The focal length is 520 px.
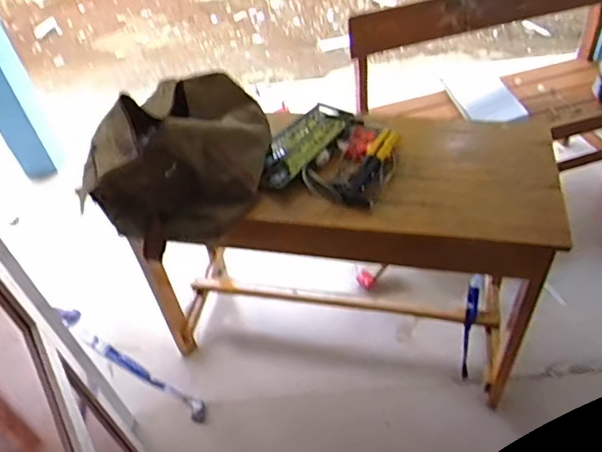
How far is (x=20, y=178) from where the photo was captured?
2.58m

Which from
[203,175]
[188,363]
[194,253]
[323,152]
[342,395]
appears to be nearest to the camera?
[203,175]

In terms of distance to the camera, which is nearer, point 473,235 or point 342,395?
point 473,235

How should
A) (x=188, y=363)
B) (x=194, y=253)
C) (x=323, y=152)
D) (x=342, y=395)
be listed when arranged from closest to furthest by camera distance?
(x=323, y=152), (x=342, y=395), (x=188, y=363), (x=194, y=253)

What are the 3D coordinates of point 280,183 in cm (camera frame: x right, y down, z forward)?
(-4.9, -10.3, 126.9)

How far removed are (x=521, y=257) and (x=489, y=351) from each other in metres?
0.60

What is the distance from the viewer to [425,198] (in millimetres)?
1235

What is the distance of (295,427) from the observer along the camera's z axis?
1634 mm

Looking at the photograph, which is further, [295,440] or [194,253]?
[194,253]

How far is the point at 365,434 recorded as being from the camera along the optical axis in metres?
1.58

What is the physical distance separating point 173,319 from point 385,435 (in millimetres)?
748

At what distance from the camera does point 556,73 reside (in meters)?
2.15

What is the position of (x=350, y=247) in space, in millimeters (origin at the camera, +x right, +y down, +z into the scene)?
(118, 52, 1238)

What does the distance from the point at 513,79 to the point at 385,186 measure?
123.5 centimetres

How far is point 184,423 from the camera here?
5.399 feet

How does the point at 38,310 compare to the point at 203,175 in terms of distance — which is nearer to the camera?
the point at 38,310

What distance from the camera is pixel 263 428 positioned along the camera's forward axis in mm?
1646

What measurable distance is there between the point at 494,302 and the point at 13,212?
2.13 meters

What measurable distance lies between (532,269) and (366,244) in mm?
373

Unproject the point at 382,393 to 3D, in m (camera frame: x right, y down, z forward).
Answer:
(0.247, 0.505, 1.570)

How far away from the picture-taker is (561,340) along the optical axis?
1848 millimetres

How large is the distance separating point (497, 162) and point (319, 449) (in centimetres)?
101.6

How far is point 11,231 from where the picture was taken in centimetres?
235.3
